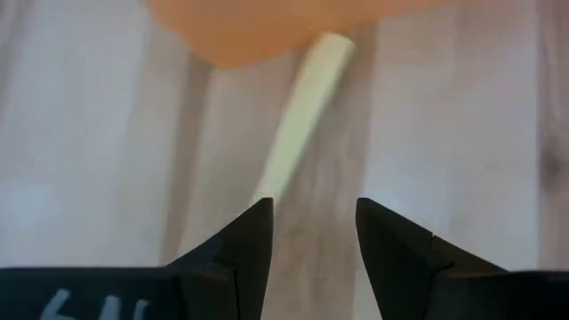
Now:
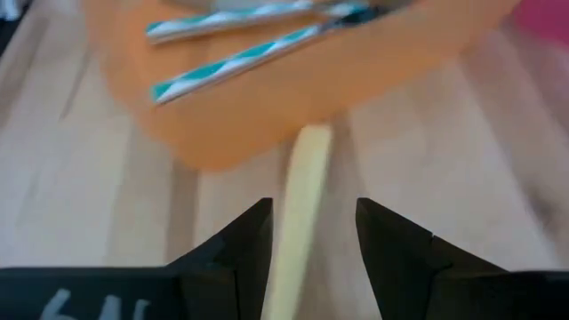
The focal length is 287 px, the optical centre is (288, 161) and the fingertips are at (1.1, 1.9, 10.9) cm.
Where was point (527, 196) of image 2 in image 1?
[542, 151]
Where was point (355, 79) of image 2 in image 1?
out of view
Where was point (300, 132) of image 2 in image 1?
[319, 39]
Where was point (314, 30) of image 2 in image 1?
out of view
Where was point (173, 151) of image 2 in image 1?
[186, 43]
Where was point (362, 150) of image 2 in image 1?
[380, 71]
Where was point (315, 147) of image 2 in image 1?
[327, 61]
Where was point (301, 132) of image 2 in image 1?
[321, 40]
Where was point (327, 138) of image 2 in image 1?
[343, 53]
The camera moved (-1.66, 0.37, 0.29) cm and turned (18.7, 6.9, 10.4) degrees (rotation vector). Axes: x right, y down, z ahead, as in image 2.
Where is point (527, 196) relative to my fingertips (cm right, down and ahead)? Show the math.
In image 1: (542, 151)
Lens distortion: small
Without the rotation = (542, 151) rotated by (-18.7, -6.9, -10.4) degrees = (492, 203)
Disparity in x = 492 - 527 = -35 px
Pixels from centre = 492 - 288 = 204 px
Depth = (focal length × move right - pixels from centre × move ahead) / disparity = (287 × (-1.66) - 204 × 0.29) / (-35) = (-476.42 - 59.16) / (-35) = -535.58 / (-35) = 15.3 cm
Right of the camera ≈ 12.9 cm
Down from the camera ≈ 1.8 cm
From the fingertips = (right, down, depth) - fingertips = (12.9, 1.8, 15.3) - (1.1, 1.9, 10.9) = (11.8, -0.1, 4.4) cm
Between the fingers? no
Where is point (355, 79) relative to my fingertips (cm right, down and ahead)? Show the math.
In image 1: out of view, so can't triangulate
Depth ≈ 16.8 cm
Right of the camera = (x - centre x) × depth / focal length = (355 - 288) × 16.8 / 287 = 3.9 cm
Down from the camera = (y - centre y) × depth / focal length = (79 - 161) × 16.8 / 287 = -4.8 cm
From the fingertips = (right, down, depth) - fingertips = (3.9, -4.8, 16.8) - (1.1, 1.9, 10.9) = (2.8, -6.7, 5.9) cm
Between the fingers? no
